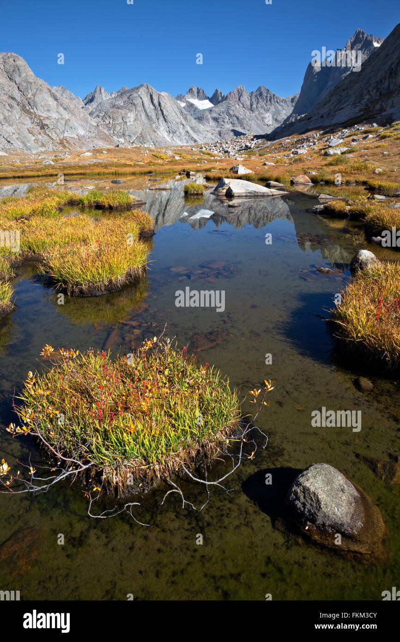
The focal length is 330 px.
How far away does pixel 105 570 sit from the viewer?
4004mm

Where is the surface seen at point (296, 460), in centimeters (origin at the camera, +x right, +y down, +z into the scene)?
(162, 233, 545)

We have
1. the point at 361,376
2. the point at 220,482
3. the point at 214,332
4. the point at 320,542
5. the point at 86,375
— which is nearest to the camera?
the point at 320,542

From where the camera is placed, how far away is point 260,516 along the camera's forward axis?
180 inches

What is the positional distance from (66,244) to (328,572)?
625 inches

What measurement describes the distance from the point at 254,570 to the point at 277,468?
1.63 meters

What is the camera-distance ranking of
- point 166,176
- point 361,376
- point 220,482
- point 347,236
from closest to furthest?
point 220,482, point 361,376, point 347,236, point 166,176

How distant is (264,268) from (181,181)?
149 feet

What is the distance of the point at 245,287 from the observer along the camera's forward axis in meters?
13.3

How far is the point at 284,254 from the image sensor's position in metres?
18.2

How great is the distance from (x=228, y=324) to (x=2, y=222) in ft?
54.6

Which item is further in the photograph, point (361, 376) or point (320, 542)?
point (361, 376)

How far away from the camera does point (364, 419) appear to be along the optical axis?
6.31 m

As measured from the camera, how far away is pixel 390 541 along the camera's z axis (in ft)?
13.4

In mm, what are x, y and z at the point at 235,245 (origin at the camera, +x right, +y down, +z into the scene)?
(2212, -4757, 20391)

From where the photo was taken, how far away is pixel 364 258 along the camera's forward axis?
13.5m

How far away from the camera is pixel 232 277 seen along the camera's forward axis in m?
14.7

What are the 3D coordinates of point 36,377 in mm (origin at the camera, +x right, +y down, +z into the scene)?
(-3686, 1267, 7352)

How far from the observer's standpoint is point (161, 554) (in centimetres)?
418

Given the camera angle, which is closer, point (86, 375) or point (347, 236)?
point (86, 375)

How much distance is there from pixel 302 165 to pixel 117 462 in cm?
6297

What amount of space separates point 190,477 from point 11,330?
8.20 meters

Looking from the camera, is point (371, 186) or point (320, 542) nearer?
point (320, 542)
